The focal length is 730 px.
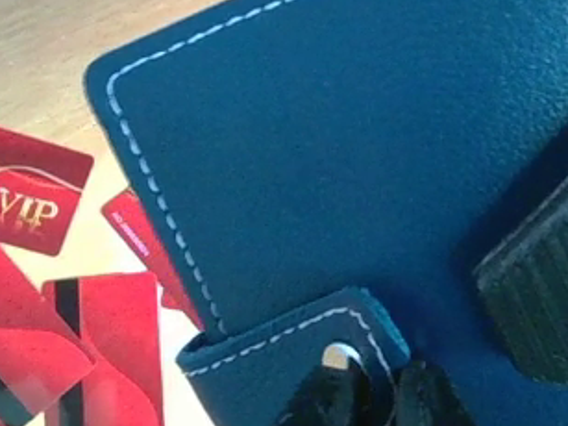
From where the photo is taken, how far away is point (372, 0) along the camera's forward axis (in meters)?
0.081

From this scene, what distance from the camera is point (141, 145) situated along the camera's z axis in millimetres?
97

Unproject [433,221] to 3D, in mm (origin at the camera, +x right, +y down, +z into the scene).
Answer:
(18, 1, 87)

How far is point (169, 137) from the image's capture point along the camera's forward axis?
0.096 m

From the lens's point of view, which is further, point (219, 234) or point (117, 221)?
point (117, 221)

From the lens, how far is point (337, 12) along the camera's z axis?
0.083 m

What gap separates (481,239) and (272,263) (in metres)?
0.027

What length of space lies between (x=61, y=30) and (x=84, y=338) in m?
0.158

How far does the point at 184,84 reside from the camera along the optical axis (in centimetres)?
9.3

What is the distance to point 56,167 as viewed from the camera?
0.379 m

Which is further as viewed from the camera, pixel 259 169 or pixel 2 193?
pixel 2 193

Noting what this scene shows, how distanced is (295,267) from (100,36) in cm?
32.9

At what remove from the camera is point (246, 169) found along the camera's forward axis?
0.093m

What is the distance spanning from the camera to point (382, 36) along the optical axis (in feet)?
0.269

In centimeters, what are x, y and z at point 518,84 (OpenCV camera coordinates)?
(2.6, -1.4, 7.8)

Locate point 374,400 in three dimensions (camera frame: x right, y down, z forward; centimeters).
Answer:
(1.2, 2.4, 9.4)

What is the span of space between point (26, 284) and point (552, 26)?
334 mm

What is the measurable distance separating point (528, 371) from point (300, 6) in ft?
0.166

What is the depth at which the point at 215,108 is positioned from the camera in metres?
0.092

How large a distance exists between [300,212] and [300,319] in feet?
0.048

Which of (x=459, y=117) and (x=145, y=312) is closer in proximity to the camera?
(x=459, y=117)
